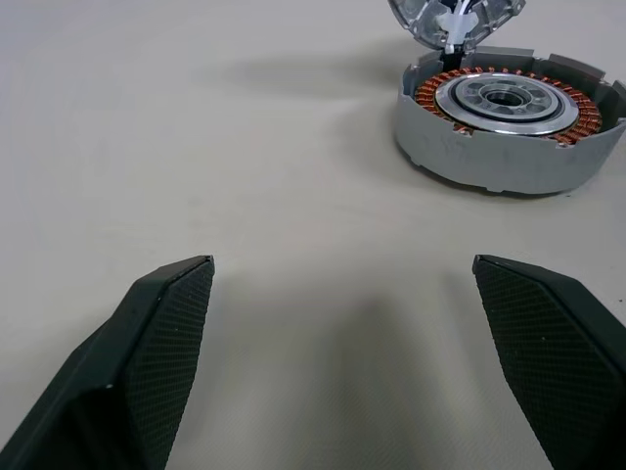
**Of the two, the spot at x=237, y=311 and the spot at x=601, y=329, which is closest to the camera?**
the spot at x=601, y=329

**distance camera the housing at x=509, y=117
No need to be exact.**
156 mm

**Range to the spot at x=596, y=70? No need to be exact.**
171 mm

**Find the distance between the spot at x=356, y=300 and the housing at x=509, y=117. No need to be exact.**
101 mm

